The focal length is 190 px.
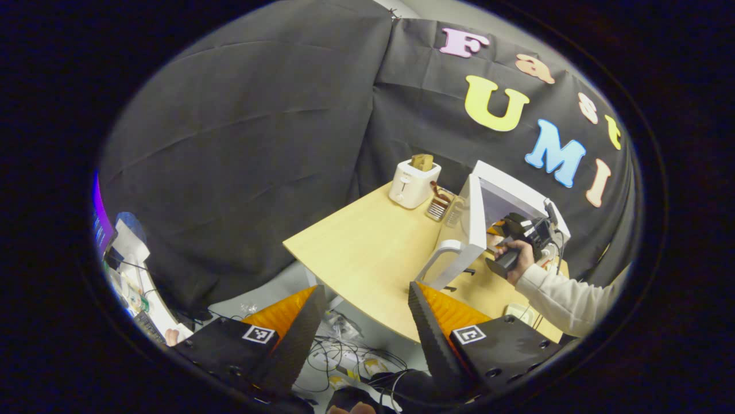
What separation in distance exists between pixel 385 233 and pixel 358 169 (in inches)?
28.38

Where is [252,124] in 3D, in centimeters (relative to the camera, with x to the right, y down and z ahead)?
(-42.3, -35.5, 50.0)

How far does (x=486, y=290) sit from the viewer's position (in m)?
0.447

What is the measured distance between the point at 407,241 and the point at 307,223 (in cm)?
65.2

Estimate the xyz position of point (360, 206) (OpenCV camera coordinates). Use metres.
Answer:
(-0.032, -0.017, 0.691)

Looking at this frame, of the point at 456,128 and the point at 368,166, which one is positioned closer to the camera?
the point at 456,128

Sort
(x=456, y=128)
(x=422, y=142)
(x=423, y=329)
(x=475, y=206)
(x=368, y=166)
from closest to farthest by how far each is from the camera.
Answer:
1. (x=423, y=329)
2. (x=475, y=206)
3. (x=456, y=128)
4. (x=422, y=142)
5. (x=368, y=166)

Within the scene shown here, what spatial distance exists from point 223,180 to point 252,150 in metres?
0.173

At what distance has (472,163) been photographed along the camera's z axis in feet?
2.869

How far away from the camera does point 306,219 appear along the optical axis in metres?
1.001

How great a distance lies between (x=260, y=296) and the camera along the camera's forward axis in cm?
89.8

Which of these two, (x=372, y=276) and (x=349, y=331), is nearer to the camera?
(x=372, y=276)

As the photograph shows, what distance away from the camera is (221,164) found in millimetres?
477

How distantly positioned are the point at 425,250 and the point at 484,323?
1.704 feet

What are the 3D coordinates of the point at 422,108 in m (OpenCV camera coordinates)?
(0.296, -0.638, 0.836)

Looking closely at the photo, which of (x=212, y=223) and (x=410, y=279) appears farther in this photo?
(x=212, y=223)

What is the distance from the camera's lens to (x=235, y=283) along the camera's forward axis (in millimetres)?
744

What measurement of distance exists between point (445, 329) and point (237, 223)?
84.0 centimetres

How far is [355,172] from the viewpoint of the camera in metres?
1.168

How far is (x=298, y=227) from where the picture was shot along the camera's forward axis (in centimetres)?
98.1

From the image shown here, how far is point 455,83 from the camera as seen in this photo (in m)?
0.665

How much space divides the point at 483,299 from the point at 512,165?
32.48 inches

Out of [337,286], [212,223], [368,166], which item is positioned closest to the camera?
[337,286]
